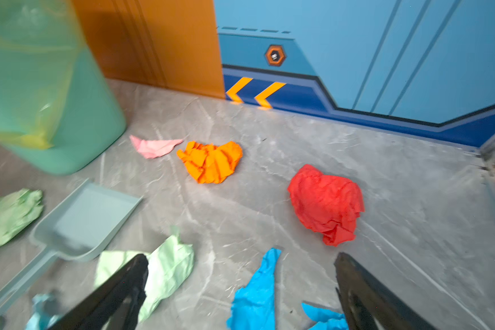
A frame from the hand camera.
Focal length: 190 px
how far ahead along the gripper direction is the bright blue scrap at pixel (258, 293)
8 cm.
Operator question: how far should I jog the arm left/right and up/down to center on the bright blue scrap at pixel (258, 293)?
Right: 2 cm, then down: 17 cm.
